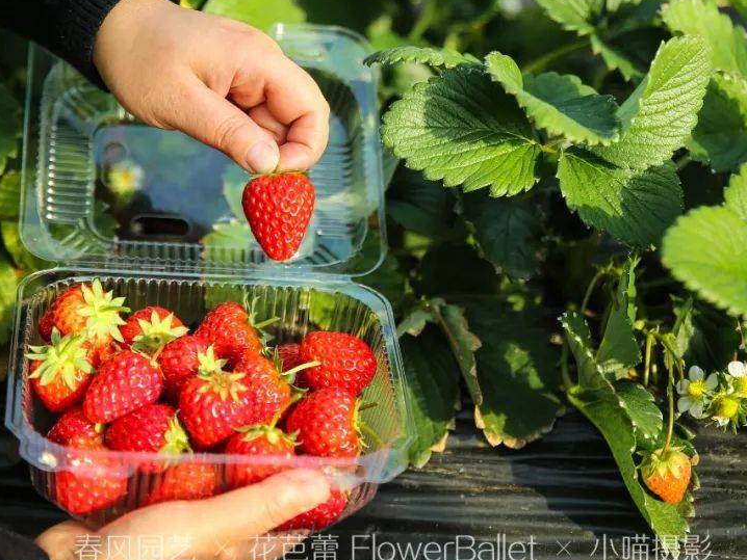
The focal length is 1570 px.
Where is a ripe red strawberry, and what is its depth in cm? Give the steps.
Location: (213, 404)
Edges: (204, 449), (221, 362)
Size in pixels = √((221 − 204)² + (449 − 362)²) = 89 px
Actual size ≈ 3.8 cm
Distance = focal length × actual size ÷ size in pixels = 1570 × 3.8 ÷ 89 = 67.0 cm
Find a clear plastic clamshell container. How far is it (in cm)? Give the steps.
Location: (202, 254)
Edges: (24, 147), (405, 382)
Size in pixels = √((405 − 24)² + (382 − 147)²) = 448 px
Actual size ≈ 23.7 cm
Distance = focal length × actual size ÷ size in pixels = 1570 × 23.7 ÷ 448 = 83.1 cm
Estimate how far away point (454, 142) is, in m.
0.76
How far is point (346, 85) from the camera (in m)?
0.89
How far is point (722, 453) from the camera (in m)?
0.80
